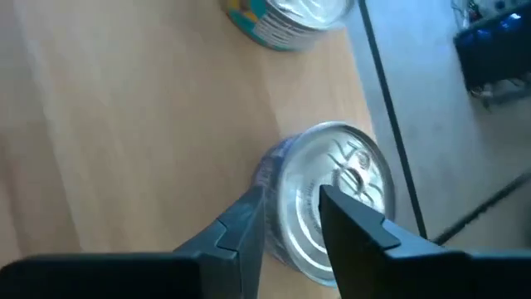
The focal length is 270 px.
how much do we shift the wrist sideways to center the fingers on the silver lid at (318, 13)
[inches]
right by 0.6 inches
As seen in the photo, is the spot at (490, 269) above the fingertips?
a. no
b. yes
a
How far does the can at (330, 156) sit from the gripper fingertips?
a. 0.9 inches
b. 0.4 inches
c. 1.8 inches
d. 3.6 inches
c
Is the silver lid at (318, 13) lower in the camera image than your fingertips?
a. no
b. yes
a
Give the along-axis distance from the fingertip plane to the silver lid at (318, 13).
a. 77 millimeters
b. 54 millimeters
a
